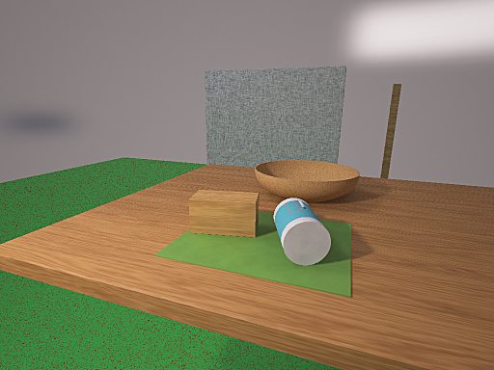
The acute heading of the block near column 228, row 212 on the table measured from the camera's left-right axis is 8°.
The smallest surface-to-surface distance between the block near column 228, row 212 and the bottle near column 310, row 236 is 2.7 centimeters.
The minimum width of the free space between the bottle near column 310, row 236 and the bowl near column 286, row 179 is 8.2 centimeters.
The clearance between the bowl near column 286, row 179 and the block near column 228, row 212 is 11.0 centimeters.
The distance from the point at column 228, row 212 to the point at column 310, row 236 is 13.9 centimeters.
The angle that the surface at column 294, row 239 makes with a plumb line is 0°.
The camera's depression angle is 15°.
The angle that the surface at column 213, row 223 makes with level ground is 90°.
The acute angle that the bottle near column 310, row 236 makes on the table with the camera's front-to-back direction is 2°.
